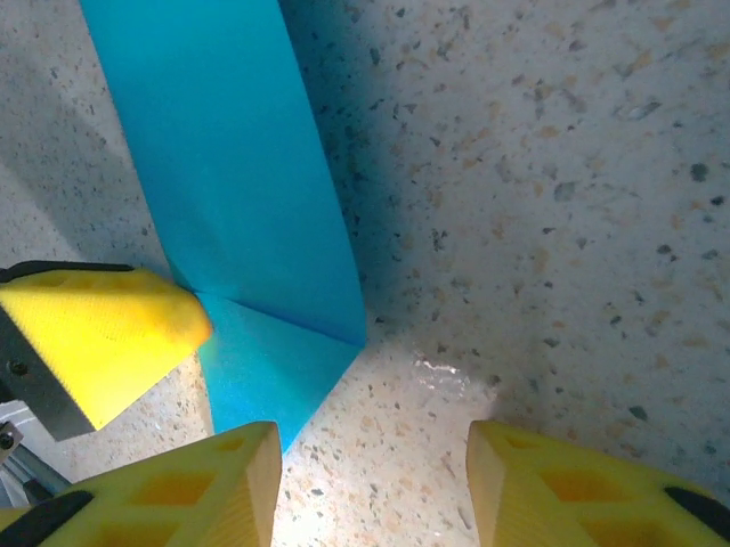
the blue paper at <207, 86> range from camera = 11.1 centimetres
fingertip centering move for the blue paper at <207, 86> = 4.2 centimetres to the left; 6.6 centimetres up
